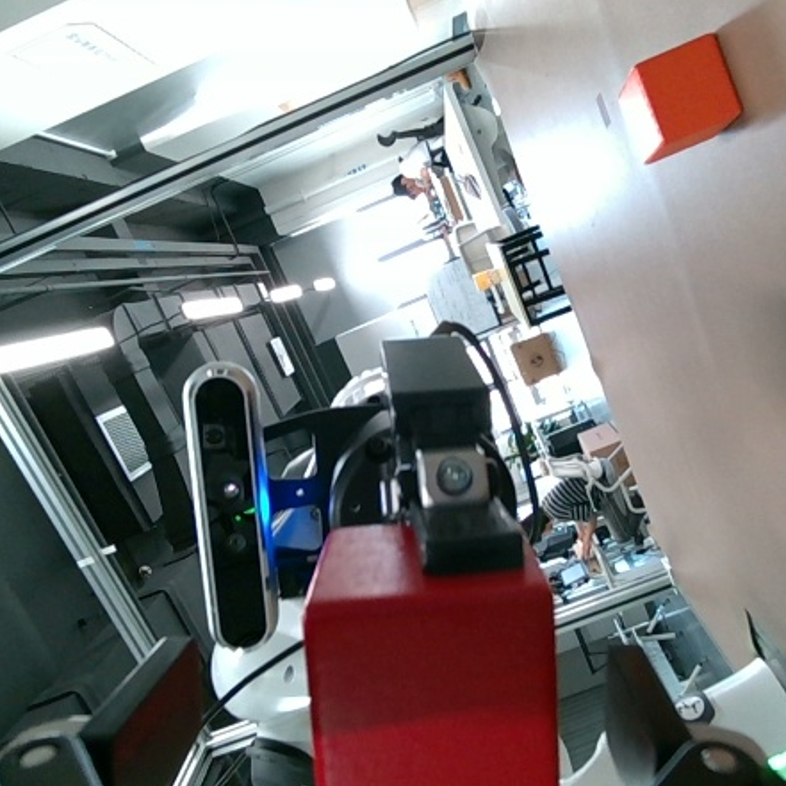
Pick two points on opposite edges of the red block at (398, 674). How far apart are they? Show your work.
Physical size ~ 6.1 cm
Opposite edges: (309, 681), (554, 663)
Size in the image = sqrt((554 - 309)**2 + (681 - 663)**2) = 246 px
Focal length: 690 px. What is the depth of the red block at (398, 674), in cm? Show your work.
Distance = focal length * physical size / size in the image = 690 * 6.1 / 246 = 17.1 cm
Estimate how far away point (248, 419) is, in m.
0.261
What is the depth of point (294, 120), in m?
1.264
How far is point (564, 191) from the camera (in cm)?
97.4
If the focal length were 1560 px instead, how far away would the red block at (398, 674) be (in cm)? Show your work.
Distance = focal length * physical size / size in the image = 1560 * 6.1 / 246 = 38.7 cm
